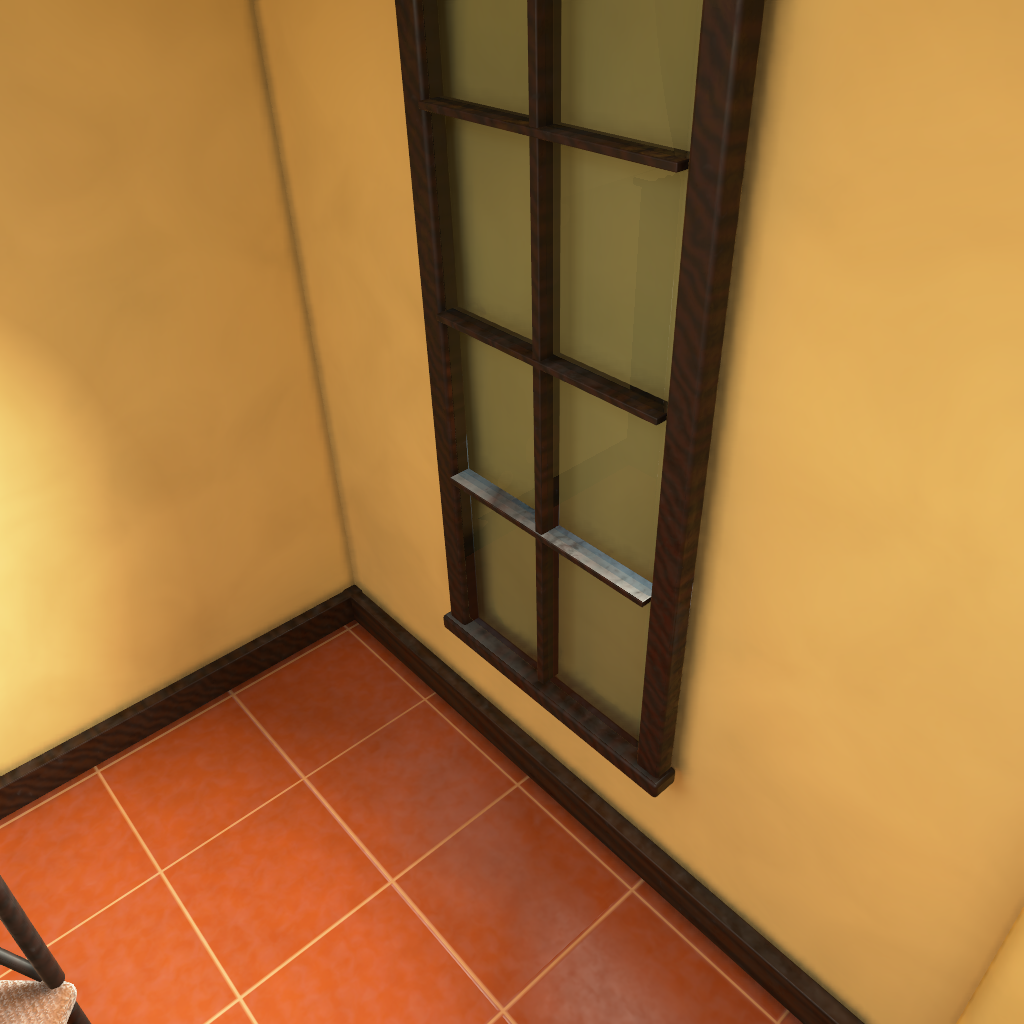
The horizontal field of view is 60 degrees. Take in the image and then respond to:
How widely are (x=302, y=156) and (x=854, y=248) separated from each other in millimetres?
1618

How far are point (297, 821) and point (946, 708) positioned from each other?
1.92 metres

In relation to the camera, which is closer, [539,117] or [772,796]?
[539,117]

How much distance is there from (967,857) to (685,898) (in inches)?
36.18

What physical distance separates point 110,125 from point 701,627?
6.040 ft

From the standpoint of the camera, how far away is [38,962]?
5.830 feet

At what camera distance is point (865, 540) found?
1.51 metres

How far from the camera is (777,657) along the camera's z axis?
179.5 cm

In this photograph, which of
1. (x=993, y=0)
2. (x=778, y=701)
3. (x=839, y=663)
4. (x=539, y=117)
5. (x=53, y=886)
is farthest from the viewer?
(x=53, y=886)

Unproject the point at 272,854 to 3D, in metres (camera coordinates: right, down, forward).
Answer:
(-0.704, 1.007, 2.611)

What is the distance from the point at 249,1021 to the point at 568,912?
86.1 centimetres

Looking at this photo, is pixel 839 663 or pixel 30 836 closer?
pixel 839 663

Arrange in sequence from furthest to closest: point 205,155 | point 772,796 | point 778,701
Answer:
point 205,155 → point 772,796 → point 778,701

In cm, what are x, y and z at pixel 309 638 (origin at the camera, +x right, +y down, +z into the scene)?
(-75.0, 46.8, 328.9)

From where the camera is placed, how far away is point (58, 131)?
2087mm

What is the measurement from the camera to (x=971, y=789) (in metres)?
1.56

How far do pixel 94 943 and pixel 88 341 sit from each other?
5.319 ft

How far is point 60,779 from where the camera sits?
2.81m

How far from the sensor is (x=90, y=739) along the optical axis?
282.7 centimetres

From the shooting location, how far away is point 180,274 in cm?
243.0

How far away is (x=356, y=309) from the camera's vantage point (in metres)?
2.51

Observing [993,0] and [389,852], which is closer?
[993,0]

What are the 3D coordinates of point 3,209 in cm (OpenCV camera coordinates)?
(-119.1, -70.9, 208.0)
